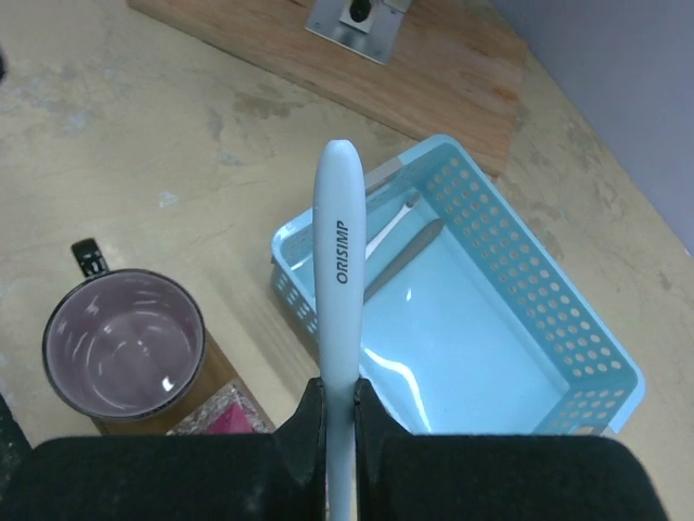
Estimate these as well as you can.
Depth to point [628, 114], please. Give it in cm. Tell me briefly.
59 cm or so.
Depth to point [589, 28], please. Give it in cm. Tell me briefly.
58 cm or so.
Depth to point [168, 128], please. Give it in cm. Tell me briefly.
45 cm or so.
